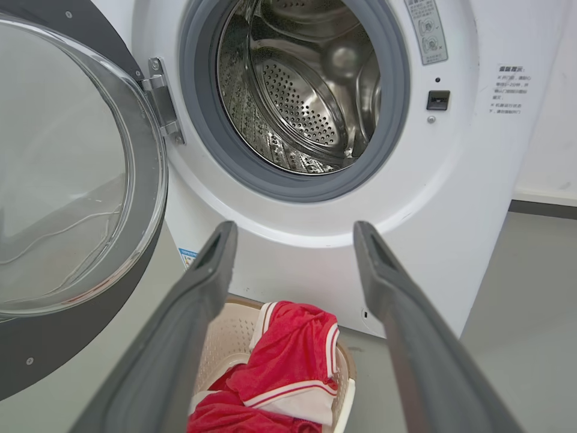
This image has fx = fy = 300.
what is distance of the spot at pixel column 553, row 331 to the camera
Report lengths in cm.
58.7 centimetres
Can you tell how far the spot at pixel column 247, row 109 is from the camera (cm)?
76.1 centimetres
Would you say the spot at pixel column 297, row 348 lies more than 91 centimetres from where the camera is? Reply YES or NO.
NO
Find out if the spot at pixel column 386, row 190 is farther than 30 centimetres from the camera
Reply YES or NO.
YES
distance camera the spot at pixel column 319, row 39
Report lengths in cm.
68.5 centimetres
Find the depth of the spot at pixel column 572, row 386. Report lengths in cm.
49.9 centimetres
